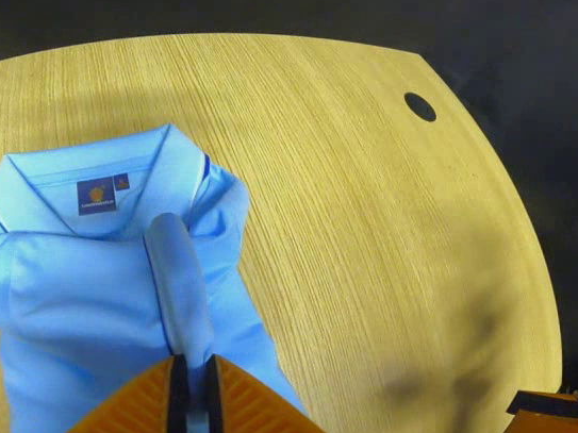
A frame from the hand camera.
(1) State how much farther from the camera the spot at (x=318, y=359) is than the spot at (x=34, y=412).
A) 41.8 centimeters
B) 20.3 centimeters
C) 9.8 centimeters
Solution: C) 9.8 centimeters
(2) The spot at (x=240, y=353): more than 10 centimeters from the lens or not?
A) No
B) Yes
Solution: B) Yes
(3) How far off is the spot at (x=318, y=359) from the spot at (x=365, y=266)?
A) 4.6 centimeters
B) 6.6 centimeters
C) 9.4 centimeters
Solution: C) 9.4 centimeters
